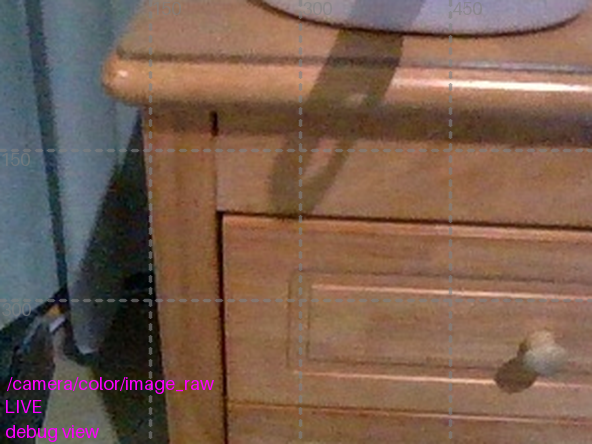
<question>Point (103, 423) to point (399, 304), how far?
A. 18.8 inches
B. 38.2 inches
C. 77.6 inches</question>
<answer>A.</answer>
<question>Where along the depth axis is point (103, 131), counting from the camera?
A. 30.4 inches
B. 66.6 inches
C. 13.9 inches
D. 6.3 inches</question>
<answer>A.</answer>
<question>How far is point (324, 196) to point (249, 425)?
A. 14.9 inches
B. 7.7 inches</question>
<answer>B.</answer>
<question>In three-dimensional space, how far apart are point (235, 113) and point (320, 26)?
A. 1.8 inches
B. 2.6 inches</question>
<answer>B.</answer>
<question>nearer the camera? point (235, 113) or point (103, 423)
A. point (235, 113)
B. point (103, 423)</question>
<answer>A.</answer>
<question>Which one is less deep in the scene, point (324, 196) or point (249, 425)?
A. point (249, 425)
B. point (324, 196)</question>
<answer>B.</answer>
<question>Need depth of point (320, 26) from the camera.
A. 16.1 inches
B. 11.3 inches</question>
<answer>A.</answer>
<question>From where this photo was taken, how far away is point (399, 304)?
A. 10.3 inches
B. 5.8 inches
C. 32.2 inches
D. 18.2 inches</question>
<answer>D.</answer>
